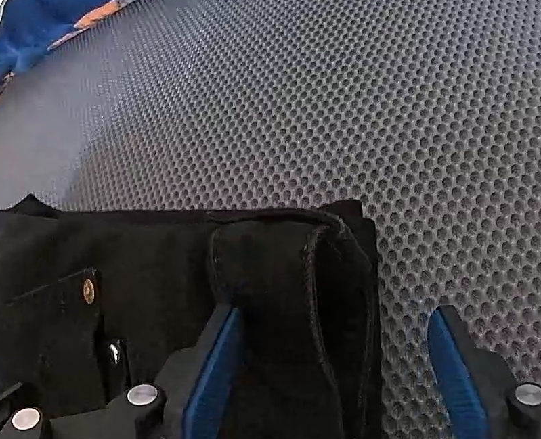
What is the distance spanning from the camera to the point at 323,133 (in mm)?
197

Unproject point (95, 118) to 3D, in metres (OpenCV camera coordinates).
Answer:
(-0.147, -0.081, 0.317)

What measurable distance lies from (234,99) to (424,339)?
0.565 ft

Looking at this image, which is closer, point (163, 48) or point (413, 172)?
point (413, 172)

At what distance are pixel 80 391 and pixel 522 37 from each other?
269 millimetres

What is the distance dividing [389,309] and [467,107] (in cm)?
9.6

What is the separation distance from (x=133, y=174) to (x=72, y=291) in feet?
0.333

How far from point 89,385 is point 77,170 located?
18.8 centimetres

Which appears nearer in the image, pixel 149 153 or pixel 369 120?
pixel 369 120

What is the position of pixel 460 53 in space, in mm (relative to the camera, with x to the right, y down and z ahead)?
(91, -83, 180)

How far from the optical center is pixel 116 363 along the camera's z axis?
15.5 cm

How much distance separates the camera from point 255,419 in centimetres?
12.5

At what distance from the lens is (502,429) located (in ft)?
0.212

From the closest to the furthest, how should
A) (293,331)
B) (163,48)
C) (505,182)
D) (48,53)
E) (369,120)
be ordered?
(293,331)
(505,182)
(369,120)
(163,48)
(48,53)

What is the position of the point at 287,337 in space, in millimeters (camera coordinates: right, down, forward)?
(4, 36, 123)

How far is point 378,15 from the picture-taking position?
21.5cm

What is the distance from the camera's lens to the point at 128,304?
0.159 meters

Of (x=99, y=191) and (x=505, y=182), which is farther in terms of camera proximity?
(x=99, y=191)

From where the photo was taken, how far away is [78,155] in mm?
307

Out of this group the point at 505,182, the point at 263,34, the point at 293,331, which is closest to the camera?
the point at 293,331

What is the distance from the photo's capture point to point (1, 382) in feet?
0.636

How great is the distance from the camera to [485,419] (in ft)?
0.222

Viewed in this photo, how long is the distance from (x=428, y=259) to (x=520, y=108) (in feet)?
0.261
